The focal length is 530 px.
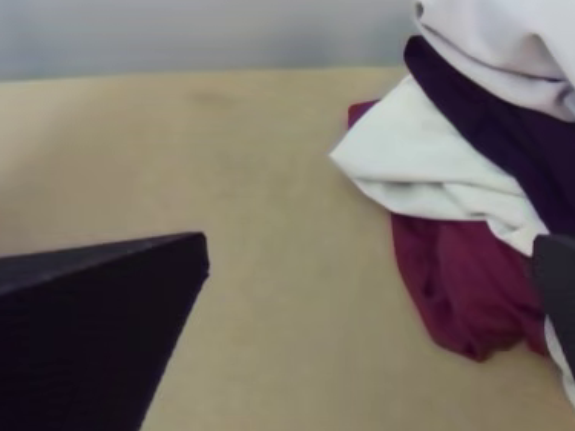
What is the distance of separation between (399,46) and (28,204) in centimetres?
42.3

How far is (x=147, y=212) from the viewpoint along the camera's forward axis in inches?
13.29

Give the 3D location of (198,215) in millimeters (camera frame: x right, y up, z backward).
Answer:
(-57, -1, -336)

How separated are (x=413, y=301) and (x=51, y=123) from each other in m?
0.31

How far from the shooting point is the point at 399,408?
0.25 metres

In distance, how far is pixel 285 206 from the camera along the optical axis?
1.117ft

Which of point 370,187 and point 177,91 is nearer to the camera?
point 370,187

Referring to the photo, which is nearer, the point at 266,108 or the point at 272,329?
the point at 272,329

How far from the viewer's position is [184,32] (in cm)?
54.5

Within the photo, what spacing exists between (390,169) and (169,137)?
173mm

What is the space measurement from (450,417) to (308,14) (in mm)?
434

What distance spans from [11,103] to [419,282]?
1.214ft

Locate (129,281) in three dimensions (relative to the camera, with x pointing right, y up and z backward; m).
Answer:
(-0.026, -0.011, -0.084)

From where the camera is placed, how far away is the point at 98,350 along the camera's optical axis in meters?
0.08

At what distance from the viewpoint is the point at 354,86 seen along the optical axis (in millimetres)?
428

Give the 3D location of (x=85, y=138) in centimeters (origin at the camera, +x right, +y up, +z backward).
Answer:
(-15.8, 5.3, -38.6)

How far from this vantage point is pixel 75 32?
537mm

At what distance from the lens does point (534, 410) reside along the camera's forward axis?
237mm

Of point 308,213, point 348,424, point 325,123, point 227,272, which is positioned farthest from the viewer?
point 325,123

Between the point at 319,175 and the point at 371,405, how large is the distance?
0.17 meters

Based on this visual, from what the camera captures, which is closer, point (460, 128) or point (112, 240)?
point (460, 128)

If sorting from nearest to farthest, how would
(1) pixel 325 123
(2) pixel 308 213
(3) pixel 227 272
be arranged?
(3) pixel 227 272 < (2) pixel 308 213 < (1) pixel 325 123

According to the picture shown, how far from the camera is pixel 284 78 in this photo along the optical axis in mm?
435
